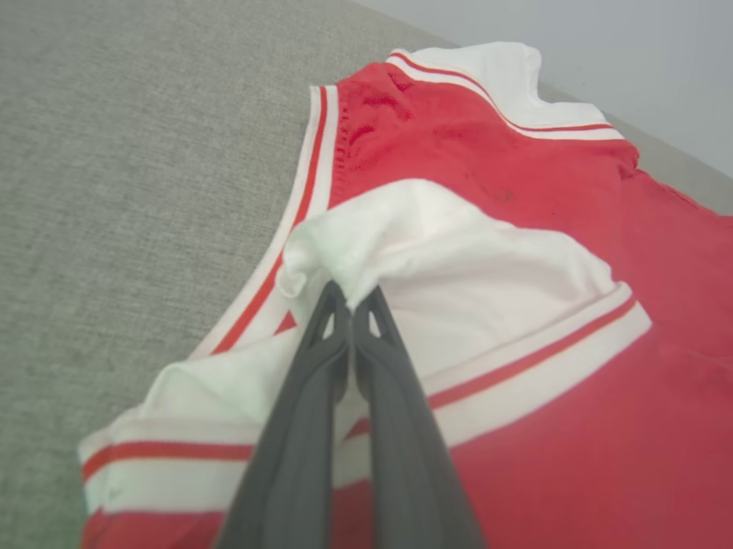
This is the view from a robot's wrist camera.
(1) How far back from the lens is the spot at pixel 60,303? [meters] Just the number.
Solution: 0.100
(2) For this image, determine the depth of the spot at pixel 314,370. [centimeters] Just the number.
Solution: 7.3
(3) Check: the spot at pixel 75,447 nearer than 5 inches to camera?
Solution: Yes.
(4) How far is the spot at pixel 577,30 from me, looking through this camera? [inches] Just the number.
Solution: 17.7
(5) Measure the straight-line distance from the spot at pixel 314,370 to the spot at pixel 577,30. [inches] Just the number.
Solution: 22.3
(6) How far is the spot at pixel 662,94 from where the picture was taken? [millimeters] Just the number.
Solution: 512
